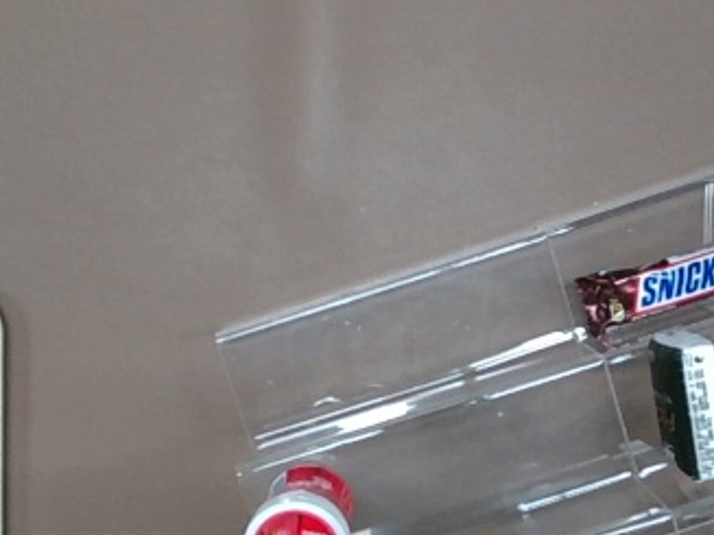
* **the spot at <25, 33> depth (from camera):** 23.5 inches
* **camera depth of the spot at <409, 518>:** 22.7 inches
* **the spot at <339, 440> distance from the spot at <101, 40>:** 12.1 inches
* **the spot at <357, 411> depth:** 22.8 inches
